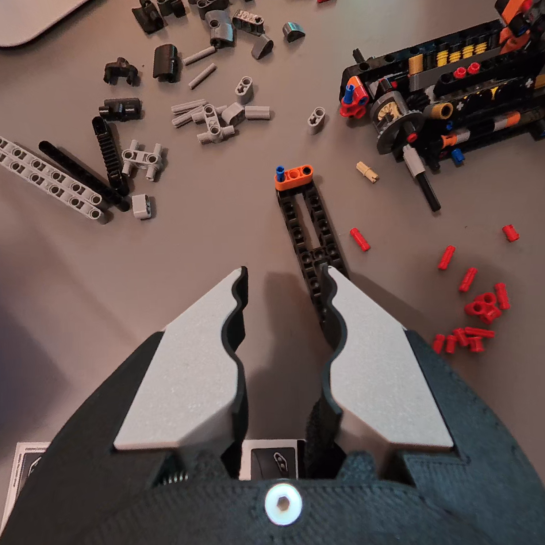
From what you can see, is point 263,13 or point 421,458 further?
point 263,13

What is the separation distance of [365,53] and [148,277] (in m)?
0.214

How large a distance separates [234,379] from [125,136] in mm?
202

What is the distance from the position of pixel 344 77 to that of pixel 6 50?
245 millimetres

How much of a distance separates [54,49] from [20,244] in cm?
14.9

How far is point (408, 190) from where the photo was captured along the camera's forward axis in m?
0.189

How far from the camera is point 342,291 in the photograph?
11.1cm

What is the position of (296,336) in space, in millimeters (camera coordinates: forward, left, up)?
(167, -15, -38)

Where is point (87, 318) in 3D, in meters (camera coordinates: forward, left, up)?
(0.179, 0.109, -0.029)

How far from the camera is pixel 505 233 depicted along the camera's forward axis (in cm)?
17.6

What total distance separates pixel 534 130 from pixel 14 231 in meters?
0.338

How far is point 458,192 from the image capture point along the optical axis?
0.186 metres

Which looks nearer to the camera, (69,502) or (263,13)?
(69,502)

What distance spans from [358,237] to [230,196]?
85mm

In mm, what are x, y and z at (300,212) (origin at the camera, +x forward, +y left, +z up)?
(190, -19, 36)

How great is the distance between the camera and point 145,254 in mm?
188

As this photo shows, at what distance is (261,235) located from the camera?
0.613ft

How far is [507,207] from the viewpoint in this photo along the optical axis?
7.13 inches

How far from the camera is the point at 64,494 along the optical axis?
5.2 centimetres

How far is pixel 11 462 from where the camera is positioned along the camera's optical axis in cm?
15.8
